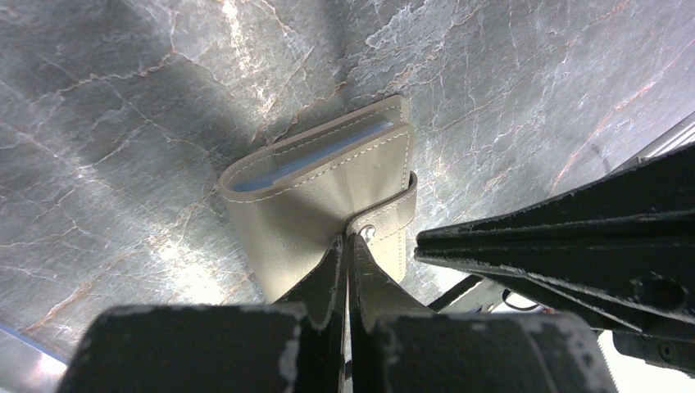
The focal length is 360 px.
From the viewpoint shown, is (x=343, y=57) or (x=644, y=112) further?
(x=644, y=112)

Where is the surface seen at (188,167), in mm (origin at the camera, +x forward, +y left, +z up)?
(112, 52, 10)

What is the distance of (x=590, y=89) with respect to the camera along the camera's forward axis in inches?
9.42

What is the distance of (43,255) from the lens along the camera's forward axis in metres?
0.102

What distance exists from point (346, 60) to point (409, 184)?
0.061 m

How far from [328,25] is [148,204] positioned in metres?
0.079

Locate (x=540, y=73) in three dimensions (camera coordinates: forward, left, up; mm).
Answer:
(192, -102, 68)

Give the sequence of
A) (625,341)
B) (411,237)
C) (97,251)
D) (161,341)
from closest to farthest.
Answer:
(161,341), (97,251), (625,341), (411,237)

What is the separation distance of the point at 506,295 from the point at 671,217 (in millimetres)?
334

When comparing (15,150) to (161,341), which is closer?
(161,341)

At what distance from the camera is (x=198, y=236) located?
0.424ft

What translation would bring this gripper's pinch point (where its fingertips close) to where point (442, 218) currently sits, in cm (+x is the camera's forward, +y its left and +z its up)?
(8.0, -6.0, 0.5)

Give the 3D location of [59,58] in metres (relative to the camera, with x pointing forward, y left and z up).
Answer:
(0.079, 0.066, 0.031)

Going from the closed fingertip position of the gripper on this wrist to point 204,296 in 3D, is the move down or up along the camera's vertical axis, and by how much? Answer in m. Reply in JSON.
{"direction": "down", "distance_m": 0.024}

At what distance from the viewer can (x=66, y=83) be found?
82 mm

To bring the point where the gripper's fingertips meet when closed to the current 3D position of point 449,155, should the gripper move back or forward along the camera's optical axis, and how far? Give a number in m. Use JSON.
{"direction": "forward", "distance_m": 0.041}

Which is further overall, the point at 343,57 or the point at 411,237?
the point at 411,237

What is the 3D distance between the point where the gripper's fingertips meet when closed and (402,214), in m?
0.028

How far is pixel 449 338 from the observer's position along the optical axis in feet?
0.103

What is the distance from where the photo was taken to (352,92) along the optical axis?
13.0 centimetres

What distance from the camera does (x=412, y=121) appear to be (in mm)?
158

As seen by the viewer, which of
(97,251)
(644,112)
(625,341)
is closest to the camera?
(97,251)

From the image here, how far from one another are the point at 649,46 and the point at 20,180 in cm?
35.3

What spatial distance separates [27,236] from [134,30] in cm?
6.5

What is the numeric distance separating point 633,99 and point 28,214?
392 mm

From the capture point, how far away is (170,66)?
9.2cm

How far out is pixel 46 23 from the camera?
0.244 ft
